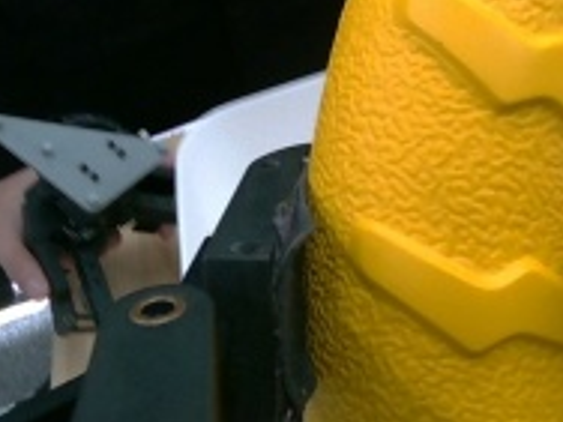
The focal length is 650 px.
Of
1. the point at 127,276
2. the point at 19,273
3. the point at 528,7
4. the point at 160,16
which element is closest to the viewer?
the point at 528,7

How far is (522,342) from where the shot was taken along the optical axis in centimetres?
7.5

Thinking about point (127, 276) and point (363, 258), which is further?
point (127, 276)

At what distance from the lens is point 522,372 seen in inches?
2.99

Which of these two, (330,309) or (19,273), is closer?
(330,309)

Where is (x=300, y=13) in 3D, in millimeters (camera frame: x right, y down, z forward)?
(44, -434, 1410)

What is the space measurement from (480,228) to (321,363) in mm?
28

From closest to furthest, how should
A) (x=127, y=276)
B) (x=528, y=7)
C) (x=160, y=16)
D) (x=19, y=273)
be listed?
(x=528, y=7)
(x=19, y=273)
(x=127, y=276)
(x=160, y=16)

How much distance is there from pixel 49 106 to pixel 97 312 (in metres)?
1.11

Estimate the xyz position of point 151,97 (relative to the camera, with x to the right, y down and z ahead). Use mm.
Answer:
(-275, -249, 1452)

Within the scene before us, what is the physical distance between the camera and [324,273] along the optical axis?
0.08 meters

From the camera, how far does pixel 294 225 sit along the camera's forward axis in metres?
0.08

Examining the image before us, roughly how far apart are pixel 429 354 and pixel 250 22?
54.53 inches

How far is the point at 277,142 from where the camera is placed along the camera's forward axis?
38.2 centimetres

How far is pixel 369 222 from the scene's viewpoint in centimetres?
7.8

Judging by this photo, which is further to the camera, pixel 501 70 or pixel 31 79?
pixel 31 79

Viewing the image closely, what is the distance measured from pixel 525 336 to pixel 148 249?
466mm

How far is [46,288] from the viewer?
0.40 m

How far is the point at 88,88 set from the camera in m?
1.41

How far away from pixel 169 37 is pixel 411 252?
1367 millimetres

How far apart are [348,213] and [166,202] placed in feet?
1.17

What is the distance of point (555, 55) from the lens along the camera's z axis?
6.9 centimetres

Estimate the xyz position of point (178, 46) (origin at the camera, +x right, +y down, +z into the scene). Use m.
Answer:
(-0.211, -0.346, 1.387)
